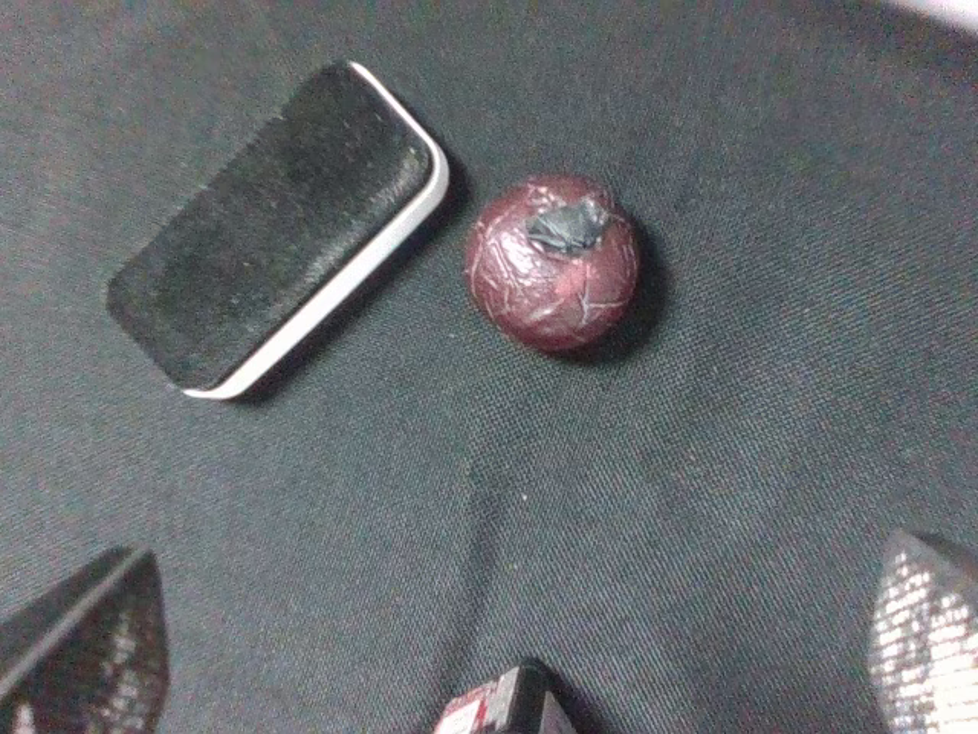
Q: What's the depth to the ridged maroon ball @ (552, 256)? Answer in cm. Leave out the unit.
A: 28.5
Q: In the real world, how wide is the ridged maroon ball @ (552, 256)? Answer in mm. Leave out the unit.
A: 54
